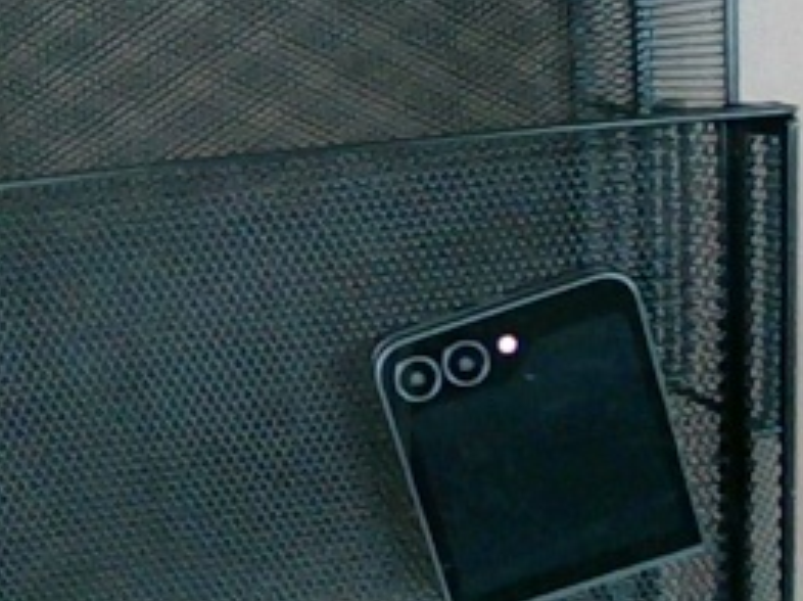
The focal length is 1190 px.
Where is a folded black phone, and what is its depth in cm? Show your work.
Location: (540, 443)
Opposite edges: (498, 307), (584, 582)
Size in pixels = √((584 - 498)² + (582 - 307)²) = 288 px
Physical size ≈ 8.0 cm
Distance = focal length · physical size / size in pixels = 1190 · 8.0 / 288 = 33.1 cm
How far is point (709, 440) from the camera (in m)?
0.339
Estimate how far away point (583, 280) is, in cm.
30.8
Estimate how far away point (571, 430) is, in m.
0.313
